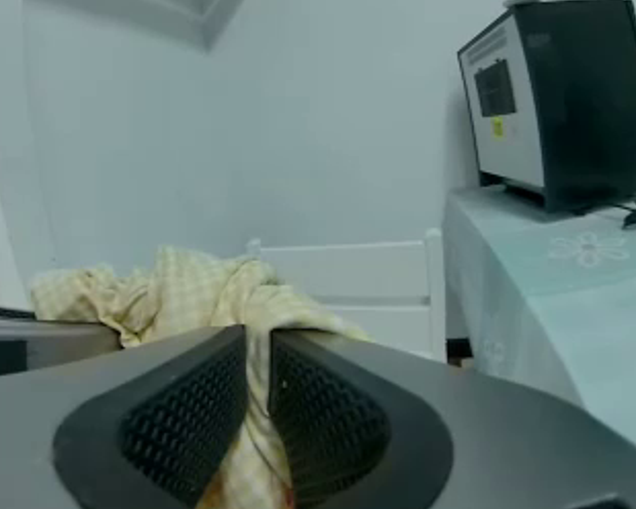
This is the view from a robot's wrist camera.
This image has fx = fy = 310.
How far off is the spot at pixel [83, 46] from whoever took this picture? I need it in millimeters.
617
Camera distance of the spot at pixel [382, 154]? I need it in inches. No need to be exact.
47
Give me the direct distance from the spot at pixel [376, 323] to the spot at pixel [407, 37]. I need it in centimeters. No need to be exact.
105
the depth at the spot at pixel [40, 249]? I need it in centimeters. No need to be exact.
54
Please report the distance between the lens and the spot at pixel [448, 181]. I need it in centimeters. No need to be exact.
117
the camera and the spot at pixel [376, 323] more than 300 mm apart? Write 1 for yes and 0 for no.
1
